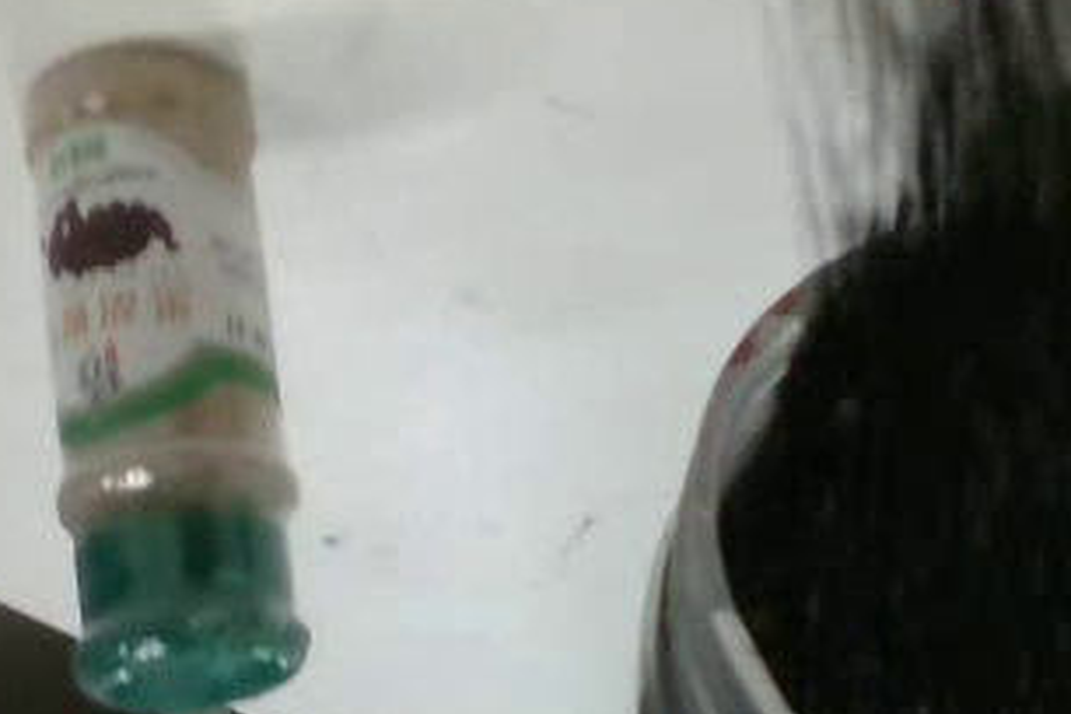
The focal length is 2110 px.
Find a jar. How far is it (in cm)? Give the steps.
Pixel: (176, 502)
Opposite edges: (137, 44), (197, 707)
Size in the image = sqrt((197 - 137)^2 + (707 - 44)^2) = 666 px
Real size ≈ 10.9 cm
Depth = focal length * real size / size in the image = 2110 * 10.9 / 666 = 34.5 cm
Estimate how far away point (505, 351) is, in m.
0.474
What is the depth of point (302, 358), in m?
0.460
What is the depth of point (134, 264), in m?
0.337
